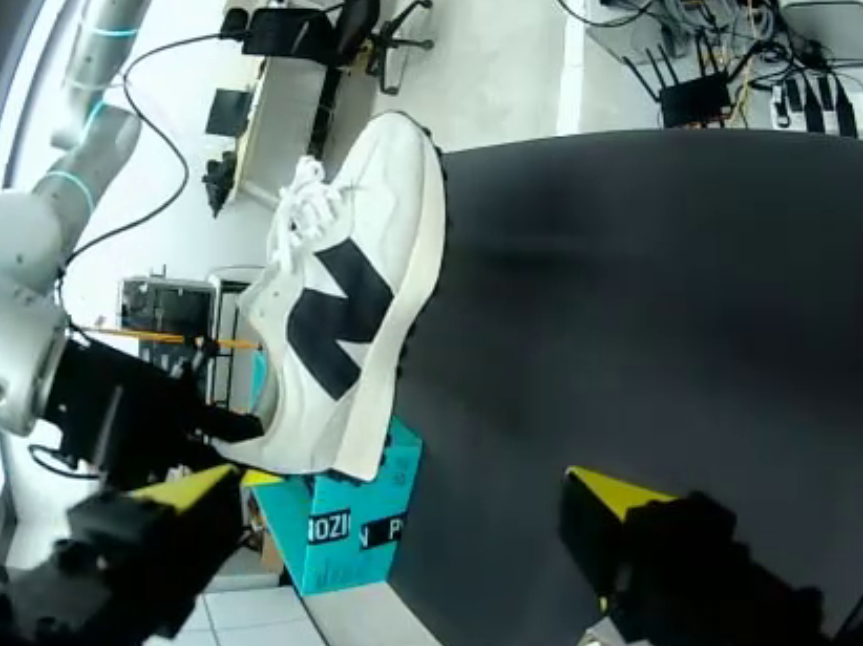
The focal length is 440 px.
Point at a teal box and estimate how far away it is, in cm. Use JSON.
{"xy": [334, 525], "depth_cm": 57.4}
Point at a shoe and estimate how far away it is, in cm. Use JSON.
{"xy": [339, 294], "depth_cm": 29.0}
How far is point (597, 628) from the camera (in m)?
0.252
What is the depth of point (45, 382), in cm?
20.7
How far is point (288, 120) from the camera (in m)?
3.189
